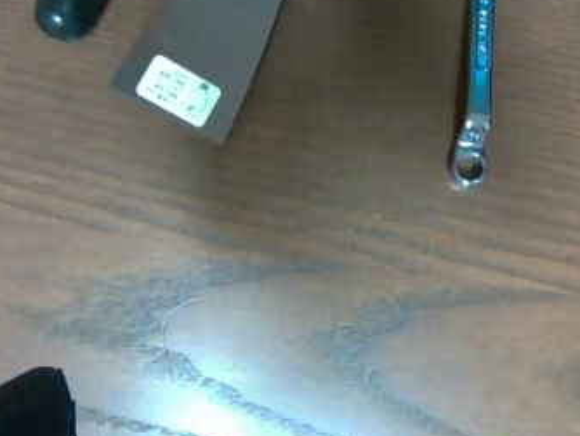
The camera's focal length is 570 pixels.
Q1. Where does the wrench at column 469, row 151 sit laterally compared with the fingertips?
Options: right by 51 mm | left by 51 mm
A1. right by 51 mm

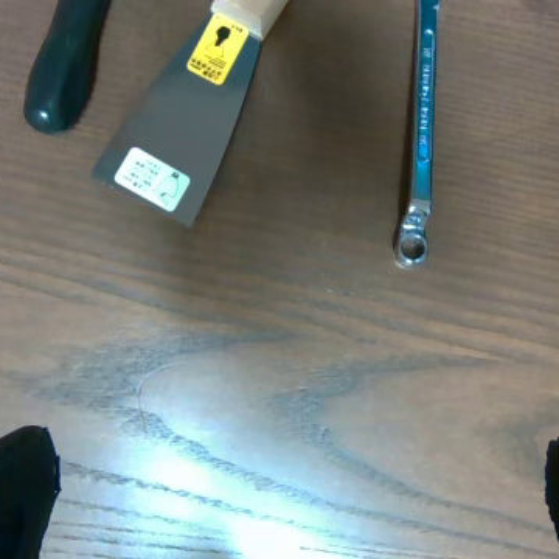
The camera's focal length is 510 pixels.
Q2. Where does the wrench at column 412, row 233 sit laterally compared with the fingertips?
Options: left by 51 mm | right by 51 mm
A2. right by 51 mm

